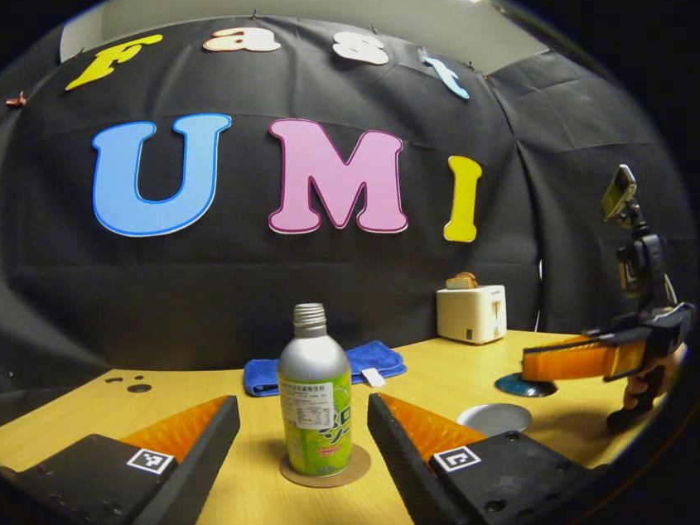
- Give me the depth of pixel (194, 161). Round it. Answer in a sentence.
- From where the picture was taken, pixel (194, 161) is about 38 cm away.
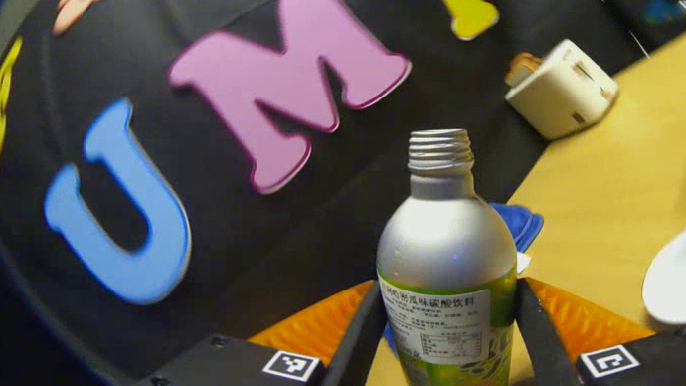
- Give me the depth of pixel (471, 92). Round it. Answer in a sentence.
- From where the picture was taken, pixel (471, 92) is about 53 cm away.
